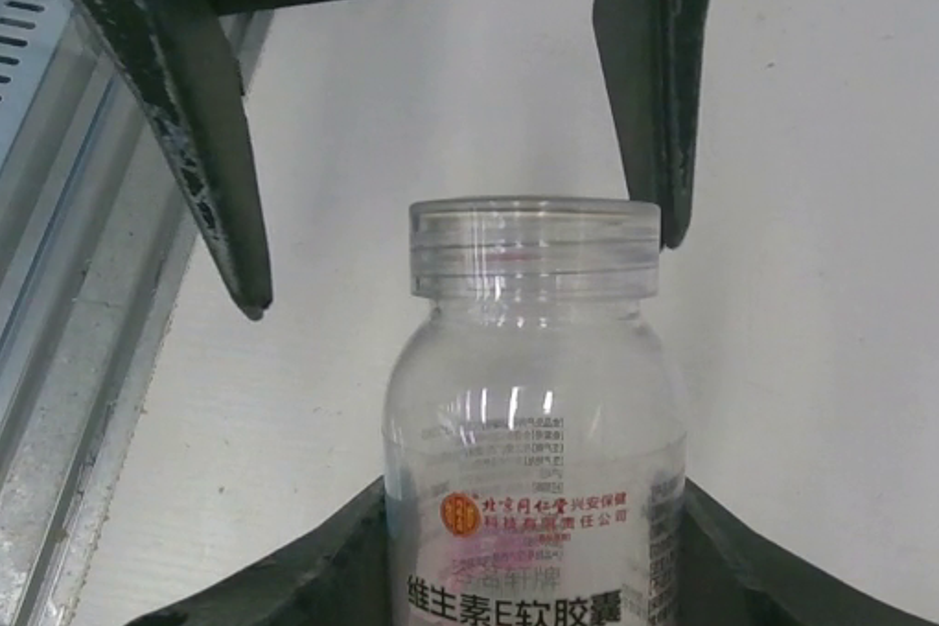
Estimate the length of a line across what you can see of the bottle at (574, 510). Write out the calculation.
Real size ~ 4.6 cm
Edge pixels: (387, 510), (678, 510)
Size in pixels = 678 - 387 = 291 px
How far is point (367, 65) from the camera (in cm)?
36.5
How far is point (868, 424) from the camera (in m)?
0.355
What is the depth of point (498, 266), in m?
0.097
